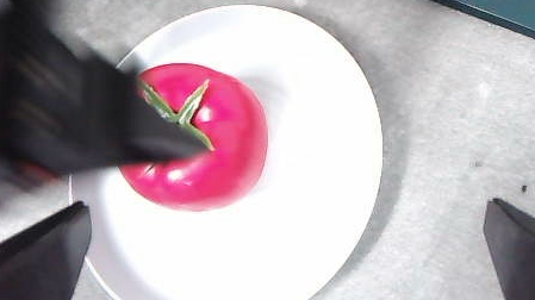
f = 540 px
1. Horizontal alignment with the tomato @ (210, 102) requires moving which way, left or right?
left
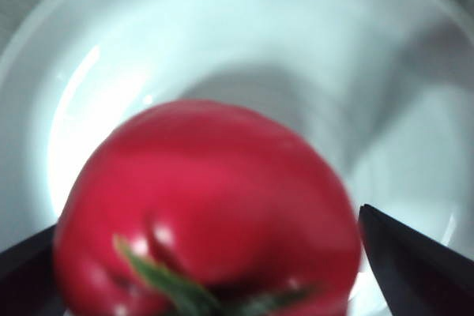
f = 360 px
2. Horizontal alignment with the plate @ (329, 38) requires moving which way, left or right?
right
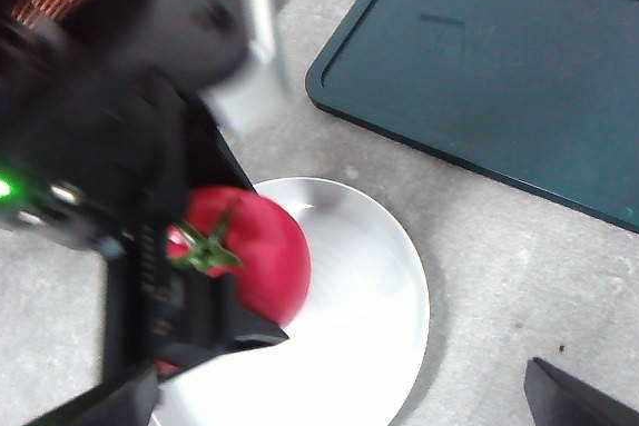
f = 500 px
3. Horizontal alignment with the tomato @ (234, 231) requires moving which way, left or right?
left
